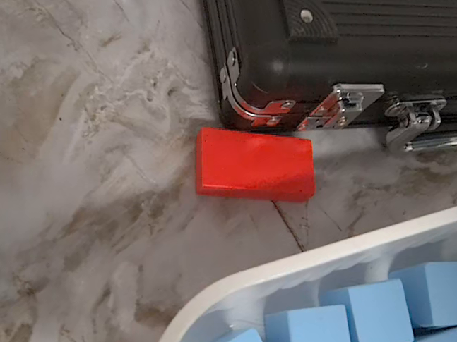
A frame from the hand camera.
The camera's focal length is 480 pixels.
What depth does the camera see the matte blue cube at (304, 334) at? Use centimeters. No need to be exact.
21

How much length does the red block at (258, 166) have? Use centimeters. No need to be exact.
6

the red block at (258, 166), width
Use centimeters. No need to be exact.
3

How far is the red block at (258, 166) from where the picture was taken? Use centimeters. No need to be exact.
24

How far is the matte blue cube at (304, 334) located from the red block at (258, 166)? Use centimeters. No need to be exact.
8

